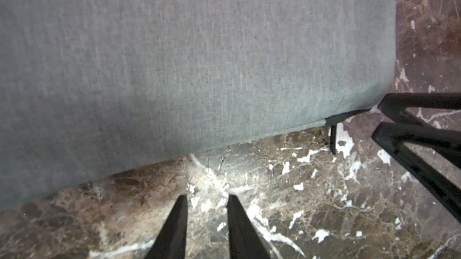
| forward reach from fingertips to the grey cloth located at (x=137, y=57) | 0.02 meters |
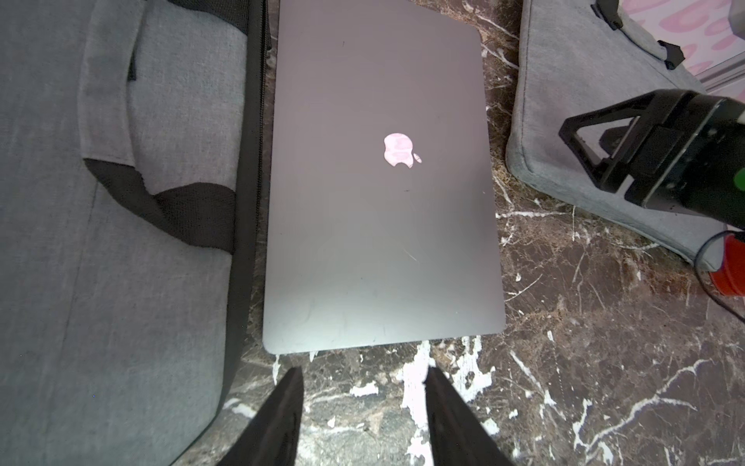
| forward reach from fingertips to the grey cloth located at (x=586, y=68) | 0.29 meters |
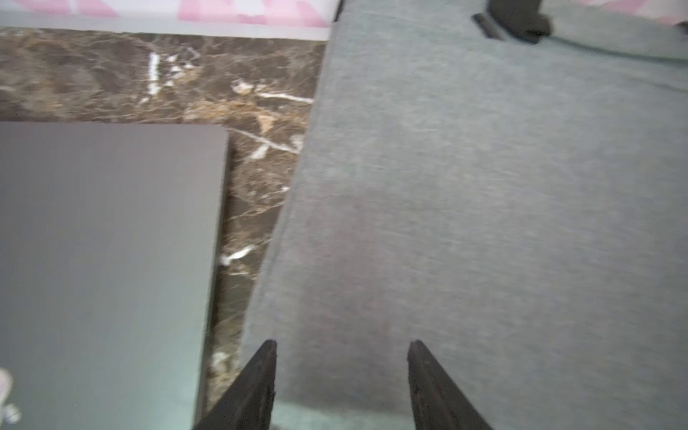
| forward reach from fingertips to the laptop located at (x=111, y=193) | 0.08 meters |
